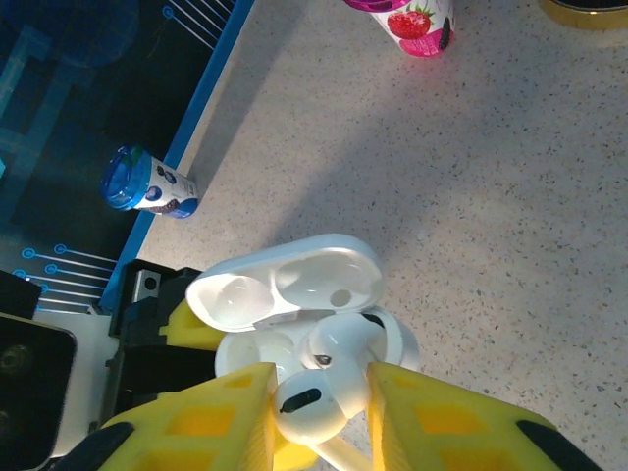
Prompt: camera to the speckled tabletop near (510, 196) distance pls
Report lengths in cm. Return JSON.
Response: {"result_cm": 31.4}

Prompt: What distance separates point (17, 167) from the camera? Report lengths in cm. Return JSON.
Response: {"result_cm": 55.7}

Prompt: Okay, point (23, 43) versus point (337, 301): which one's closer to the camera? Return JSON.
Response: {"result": "point (337, 301)"}

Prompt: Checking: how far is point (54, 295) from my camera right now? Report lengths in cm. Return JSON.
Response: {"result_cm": 64.9}

